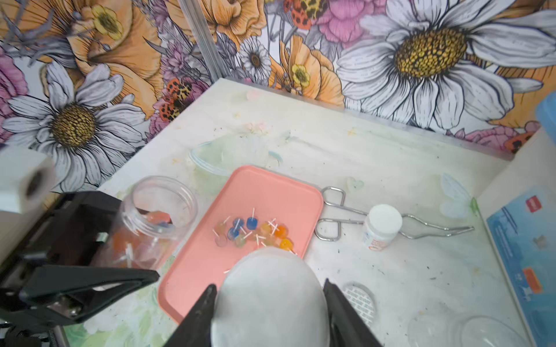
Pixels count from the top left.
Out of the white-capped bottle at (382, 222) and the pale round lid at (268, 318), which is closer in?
The pale round lid

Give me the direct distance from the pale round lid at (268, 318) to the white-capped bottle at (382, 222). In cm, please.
24.3 cm

